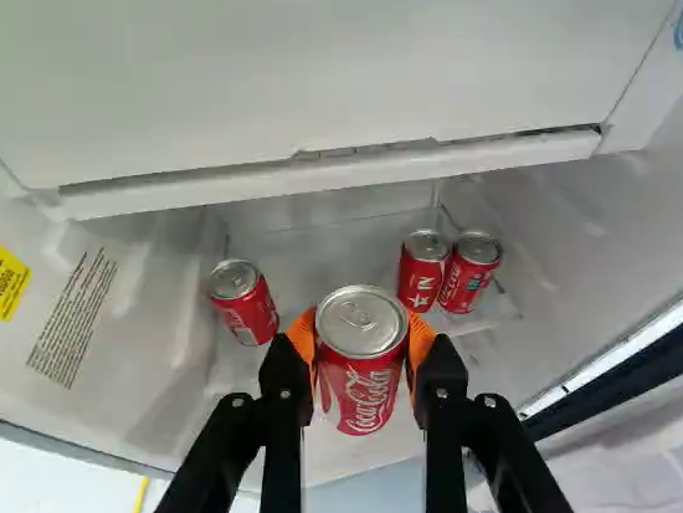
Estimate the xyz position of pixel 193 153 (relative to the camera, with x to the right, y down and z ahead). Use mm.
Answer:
(-71, -50, 152)

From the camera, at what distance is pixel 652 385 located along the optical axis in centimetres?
22.5

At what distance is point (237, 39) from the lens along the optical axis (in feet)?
0.399

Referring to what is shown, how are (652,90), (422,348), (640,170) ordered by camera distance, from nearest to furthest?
(422,348) → (652,90) → (640,170)

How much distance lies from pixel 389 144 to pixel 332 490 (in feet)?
2.124

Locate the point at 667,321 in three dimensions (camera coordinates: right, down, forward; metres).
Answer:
(0.266, 0.052, 0.216)

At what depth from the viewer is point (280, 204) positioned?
0.498 meters

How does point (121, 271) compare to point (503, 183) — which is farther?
point (503, 183)

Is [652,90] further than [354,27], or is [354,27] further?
[652,90]

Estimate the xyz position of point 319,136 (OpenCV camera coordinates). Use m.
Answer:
(-0.011, -0.062, 0.157)

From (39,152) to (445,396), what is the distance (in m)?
0.204

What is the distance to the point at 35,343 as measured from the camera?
148 millimetres

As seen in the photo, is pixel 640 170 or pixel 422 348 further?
pixel 640 170

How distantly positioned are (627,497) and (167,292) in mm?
432

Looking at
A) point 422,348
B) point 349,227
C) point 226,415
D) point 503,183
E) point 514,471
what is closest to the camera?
point 514,471

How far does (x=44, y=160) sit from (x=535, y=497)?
0.229 m

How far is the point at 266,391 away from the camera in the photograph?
0.404ft

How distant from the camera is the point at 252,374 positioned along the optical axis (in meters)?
0.350

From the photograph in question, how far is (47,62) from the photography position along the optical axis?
4.52 inches

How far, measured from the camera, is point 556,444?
0.325m

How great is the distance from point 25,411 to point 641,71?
0.372 metres

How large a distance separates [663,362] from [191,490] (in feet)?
1.106

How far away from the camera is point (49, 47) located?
4.39 inches
